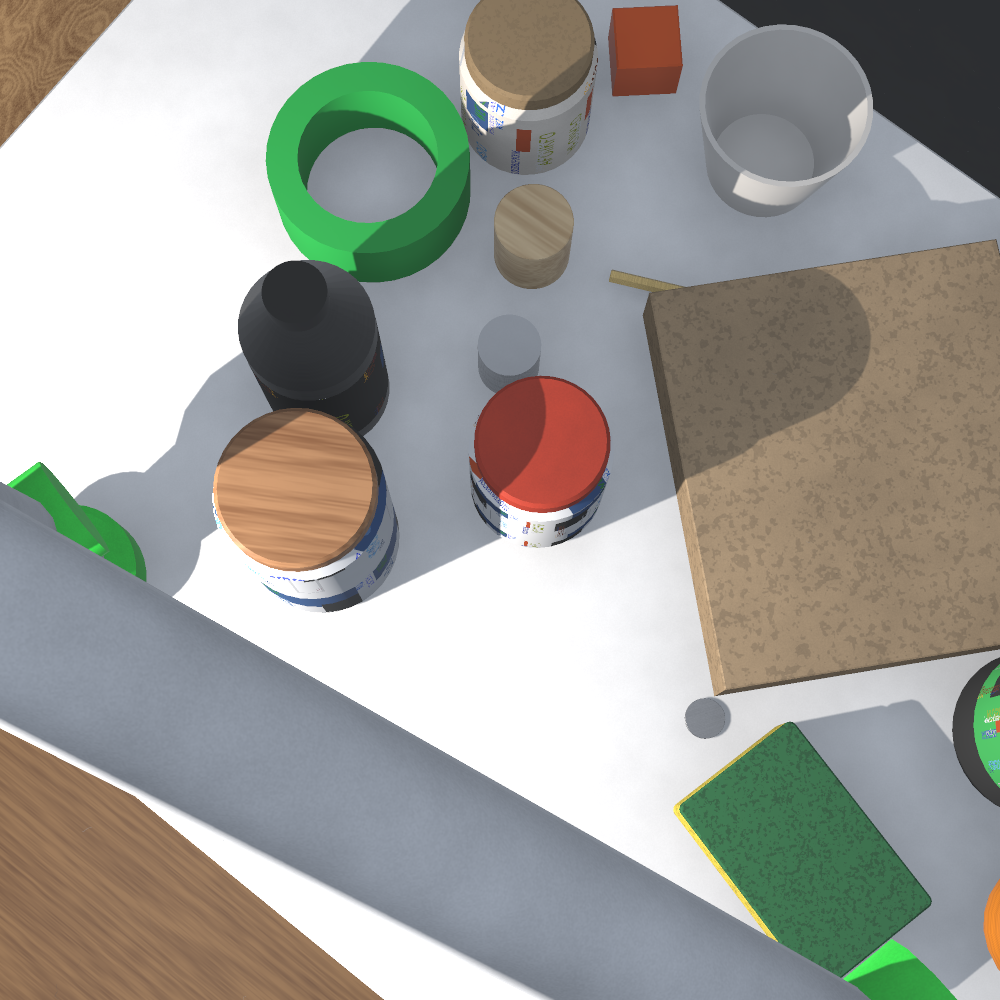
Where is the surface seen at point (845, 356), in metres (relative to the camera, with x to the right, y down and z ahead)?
(0.184, -0.076, 0.876)

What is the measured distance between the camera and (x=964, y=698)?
0.87m

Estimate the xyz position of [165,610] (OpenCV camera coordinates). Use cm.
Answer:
(-7.2, 2.4, 35.2)

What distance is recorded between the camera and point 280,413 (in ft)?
2.51

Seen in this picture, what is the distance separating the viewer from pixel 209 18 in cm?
95.6

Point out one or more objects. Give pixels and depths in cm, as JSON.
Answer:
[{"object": "coin", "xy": [704, 718], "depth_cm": 87.6}]

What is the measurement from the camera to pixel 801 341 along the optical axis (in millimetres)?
877

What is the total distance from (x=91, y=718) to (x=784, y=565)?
564mm

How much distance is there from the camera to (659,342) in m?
0.88

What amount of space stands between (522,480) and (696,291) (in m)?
0.16

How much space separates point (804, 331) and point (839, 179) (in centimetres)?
11.5

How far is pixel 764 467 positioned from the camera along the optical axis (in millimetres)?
864

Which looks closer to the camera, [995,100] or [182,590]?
[182,590]

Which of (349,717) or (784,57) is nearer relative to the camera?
(349,717)

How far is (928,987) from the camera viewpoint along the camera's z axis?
44.6cm

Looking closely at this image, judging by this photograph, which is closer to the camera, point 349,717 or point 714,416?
point 349,717

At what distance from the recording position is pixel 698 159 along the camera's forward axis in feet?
3.09

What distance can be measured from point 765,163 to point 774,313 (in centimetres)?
10.8
